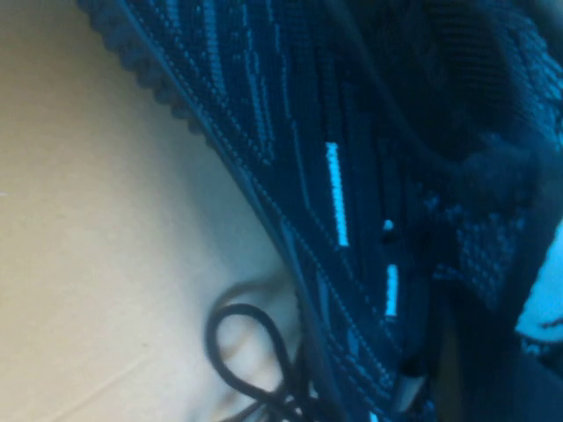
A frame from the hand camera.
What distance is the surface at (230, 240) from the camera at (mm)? 216
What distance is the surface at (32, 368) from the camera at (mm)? 194
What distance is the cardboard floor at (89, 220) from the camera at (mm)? 201
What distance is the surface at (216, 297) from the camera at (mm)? 214
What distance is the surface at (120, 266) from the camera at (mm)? 203
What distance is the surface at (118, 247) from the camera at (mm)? 203
